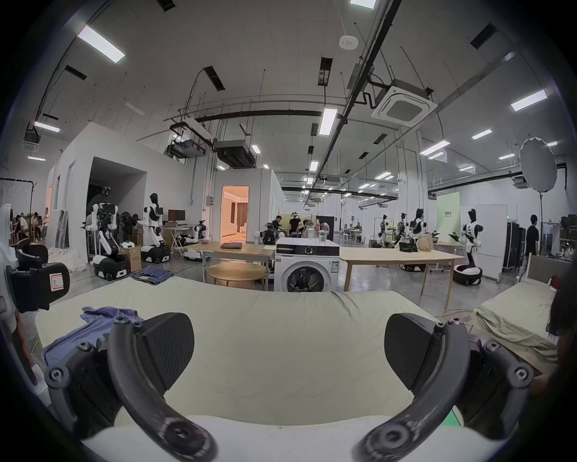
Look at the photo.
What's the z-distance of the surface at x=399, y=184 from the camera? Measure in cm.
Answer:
578.4 centimetres
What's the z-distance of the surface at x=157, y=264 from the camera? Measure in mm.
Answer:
2904 millimetres
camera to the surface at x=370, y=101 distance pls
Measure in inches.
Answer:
105.4 inches
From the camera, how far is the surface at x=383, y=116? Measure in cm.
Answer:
257.8 centimetres
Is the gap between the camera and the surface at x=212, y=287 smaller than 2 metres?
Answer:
Yes
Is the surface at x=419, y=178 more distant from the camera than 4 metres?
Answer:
Yes
